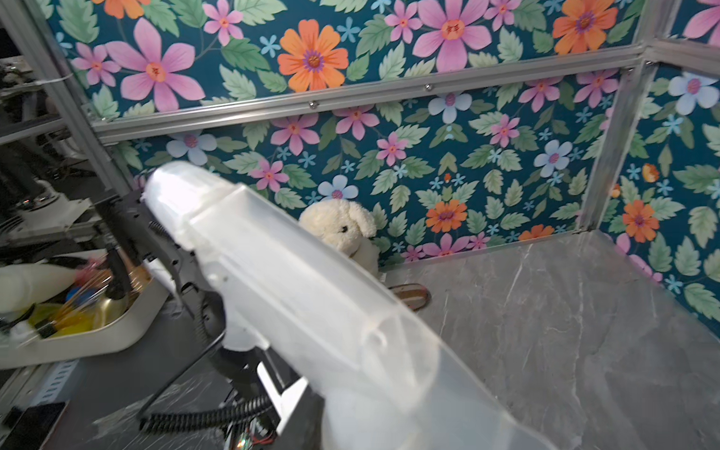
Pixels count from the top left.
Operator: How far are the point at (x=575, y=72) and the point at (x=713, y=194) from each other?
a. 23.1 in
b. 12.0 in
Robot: b
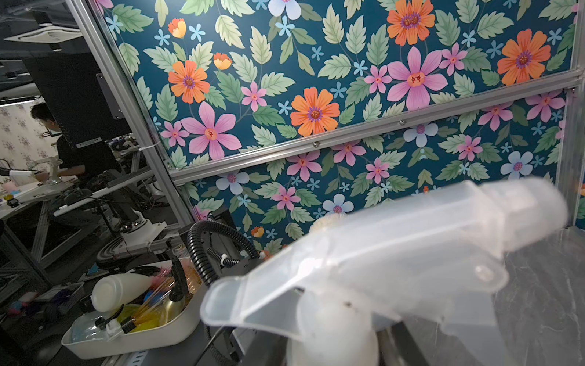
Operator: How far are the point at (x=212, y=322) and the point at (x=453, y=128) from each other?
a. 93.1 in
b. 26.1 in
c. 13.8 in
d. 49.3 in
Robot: b
